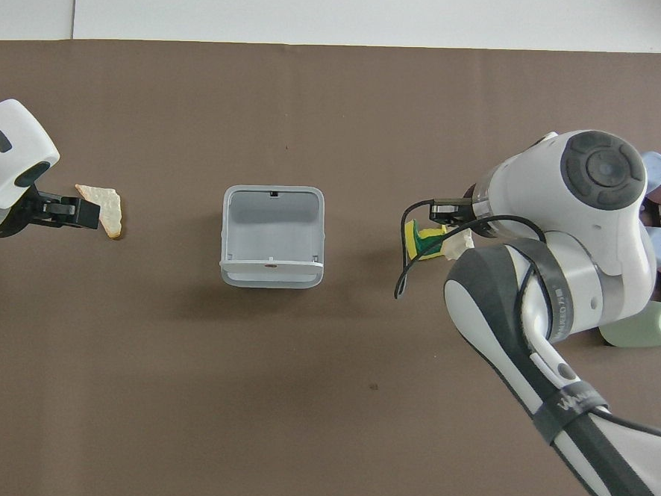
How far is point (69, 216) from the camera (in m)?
0.54
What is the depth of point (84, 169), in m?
0.89
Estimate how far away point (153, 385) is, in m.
0.85
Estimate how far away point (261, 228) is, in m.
0.88
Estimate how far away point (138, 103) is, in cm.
91.5
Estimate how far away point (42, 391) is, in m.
0.83
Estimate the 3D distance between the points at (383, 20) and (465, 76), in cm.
18.3
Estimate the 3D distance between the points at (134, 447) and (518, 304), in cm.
65.0
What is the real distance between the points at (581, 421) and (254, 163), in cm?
64.3
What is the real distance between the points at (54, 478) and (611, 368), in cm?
92.8
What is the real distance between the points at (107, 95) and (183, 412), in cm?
57.1
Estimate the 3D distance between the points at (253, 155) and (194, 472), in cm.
53.6
